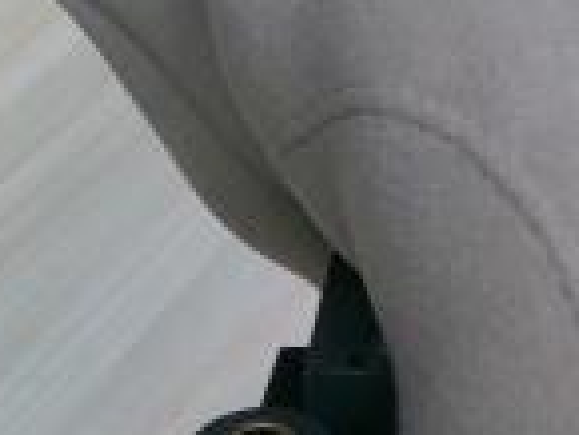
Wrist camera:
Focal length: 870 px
Depth comparison between the point at 349,1 and the point at 217,141: which is farther? Answer: The point at 217,141 is deeper.
Distance of the point @ 469,129 relative to the point at 349,1? Answer: About 19 mm, straight-line.
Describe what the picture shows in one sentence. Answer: A close, blurry view of soft greyish-beige fabric with curved seams or creases, next to a black gripper part, over a pale surface with faint streaks.
What distance is the point at 165,373 from the camera at? Answer: 294 mm from the camera.
From the camera, how far is the point @ 469,129? Answer: About 82 mm from the camera.
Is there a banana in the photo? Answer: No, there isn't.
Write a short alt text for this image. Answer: Greyish-beige fabric beside a black gripper
